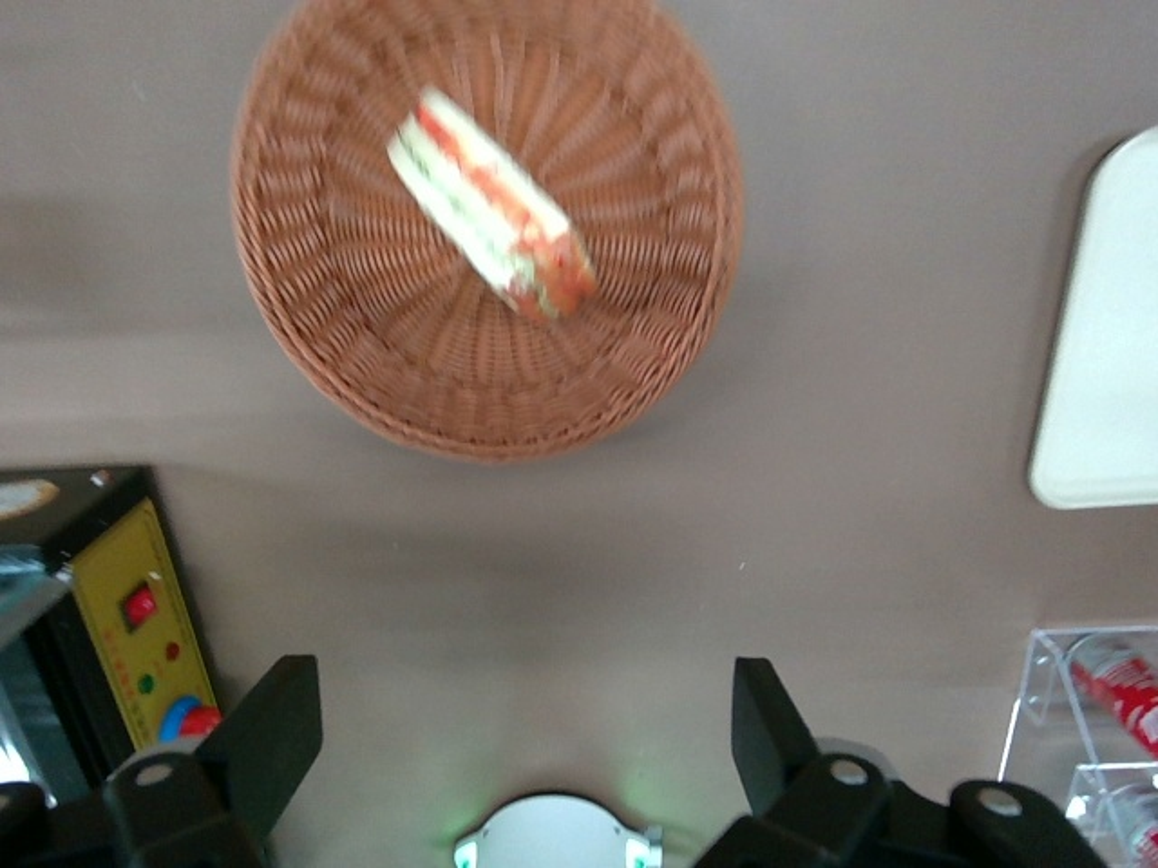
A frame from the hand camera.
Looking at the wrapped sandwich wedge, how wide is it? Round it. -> Approximately 2 inches.
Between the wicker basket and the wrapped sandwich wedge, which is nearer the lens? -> The wrapped sandwich wedge is closer.
